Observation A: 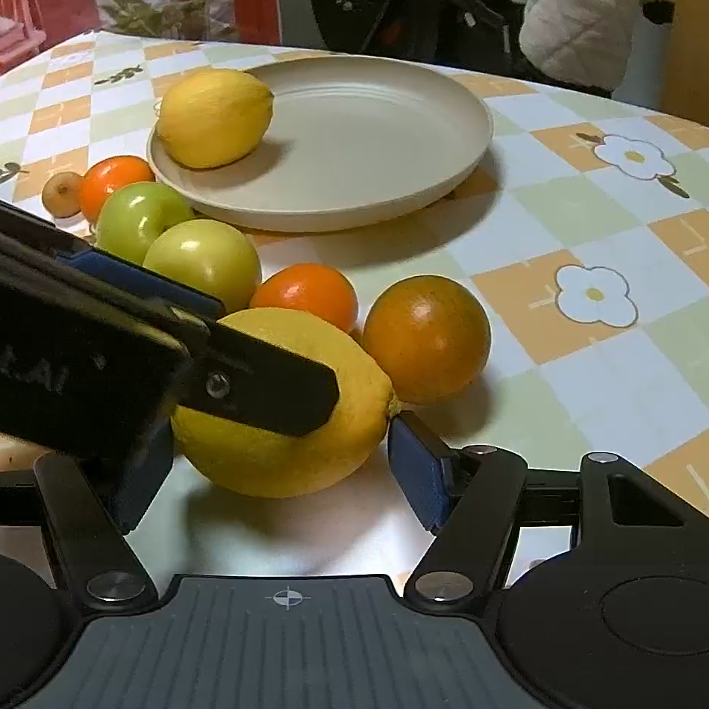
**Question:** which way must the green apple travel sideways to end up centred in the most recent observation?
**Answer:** right

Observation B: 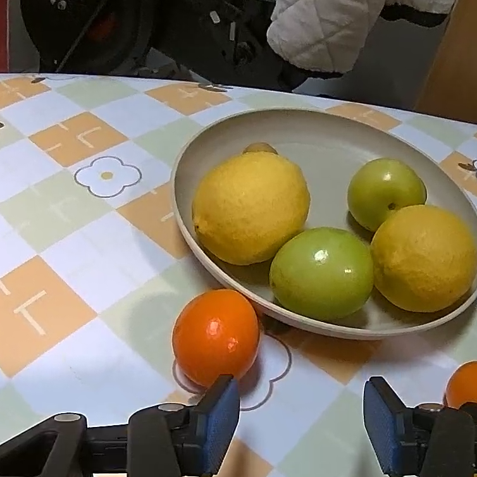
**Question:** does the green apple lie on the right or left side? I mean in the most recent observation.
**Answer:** right

